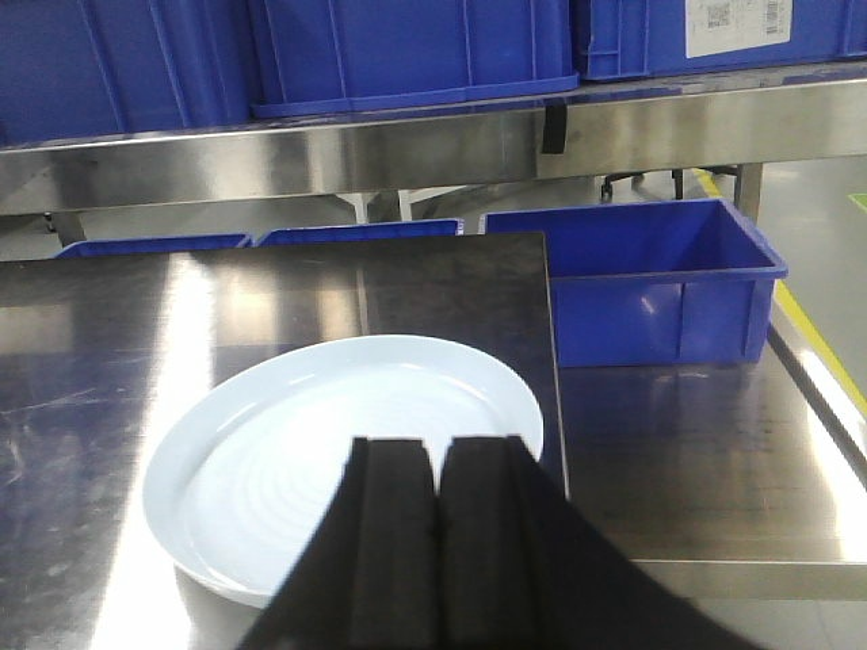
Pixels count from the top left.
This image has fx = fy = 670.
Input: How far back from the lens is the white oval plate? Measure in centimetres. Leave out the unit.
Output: 30.8
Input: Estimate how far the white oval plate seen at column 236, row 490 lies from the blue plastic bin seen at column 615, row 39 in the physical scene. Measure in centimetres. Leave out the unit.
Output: 62.5
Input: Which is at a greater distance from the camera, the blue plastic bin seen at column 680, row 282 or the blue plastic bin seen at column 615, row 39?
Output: blue plastic bin seen at column 680, row 282
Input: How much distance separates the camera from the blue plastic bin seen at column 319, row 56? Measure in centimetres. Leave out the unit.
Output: 75.0
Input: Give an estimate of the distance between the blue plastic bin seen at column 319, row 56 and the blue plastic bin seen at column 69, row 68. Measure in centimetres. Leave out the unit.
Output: 24.9
